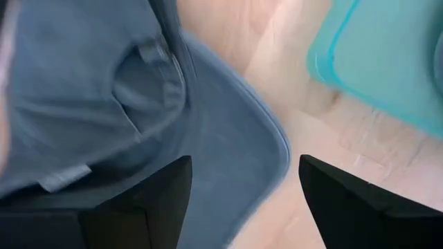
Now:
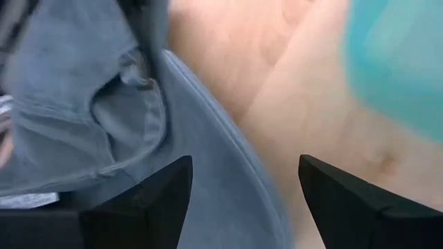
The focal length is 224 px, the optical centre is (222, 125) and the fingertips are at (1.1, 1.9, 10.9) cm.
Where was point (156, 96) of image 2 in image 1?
[177, 69]
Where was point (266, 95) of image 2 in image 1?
[258, 58]
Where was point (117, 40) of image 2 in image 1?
[136, 23]
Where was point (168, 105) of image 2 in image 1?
[184, 74]
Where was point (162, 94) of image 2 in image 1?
[180, 66]
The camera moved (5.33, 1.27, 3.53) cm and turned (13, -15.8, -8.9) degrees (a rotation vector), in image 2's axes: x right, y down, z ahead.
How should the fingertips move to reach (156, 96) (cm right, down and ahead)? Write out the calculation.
Same point in image 1: (177, 69)
Lens distortion: small
With the camera's turn undone = (177, 69) rotated by (-13, 15.8, 8.9) degrees = (245, 120)
Disparity in x = 245 - 156 = 89 px
Pixels from centre = 245 - 222 = 23 px
Depth = (focal length * move right - pixels from centre * move ahead) / disparity = (224 * 5.33 - 23 * 3.53) / 89 = (1193.92 - 81.19) / 89 = 1112.73 / 89 = 12.5 cm
Right of the camera = (x - centre x) * depth / focal length = (156 - 222) * 12.5 / 224 = -3.7 cm
Down from the camera = (y - centre y) * depth / focal length = (96 - 125) * 12.5 / 224 = -1.6 cm
Offset = (right, down, depth) - fingertips = (-3.7, -1.6, 12.5) - (1.1, 1.9, 10.9) = (-4.8, -3.5, 1.6) cm
If I closed now, would that point be between the fingertips? no
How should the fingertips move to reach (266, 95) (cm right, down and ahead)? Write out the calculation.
Same point in image 1: (258, 58)
Lens distortion: small
With the camera's turn undone = (258, 58) rotated by (-13, 15.8, 8.9) degrees = (330, 119)
Disparity in x = 330 - 266 = 64 px
Pixels from centre = 330 - 222 = 108 px
Depth = (focal length * move right - pixels from centre * move ahead) / disparity = (224 * 5.33 - 108 * 3.53) / 64 = (1193.92 - 381.24) / 64 = 812.68 / 64 = 12.7 cm
Right of the camera = (x - centre x) * depth / focal length = (266 - 222) * 12.7 / 224 = 2.5 cm
Down from the camera = (y - centre y) * depth / focal length = (95 - 125) * 12.7 / 224 = -1.7 cm
Offset = (right, down, depth) - fingertips = (2.5, -1.7, 12.7) - (1.1, 1.9, 10.9) = (1.4, -3.6, 1.8) cm
If I closed now, would that point be between the fingertips? no
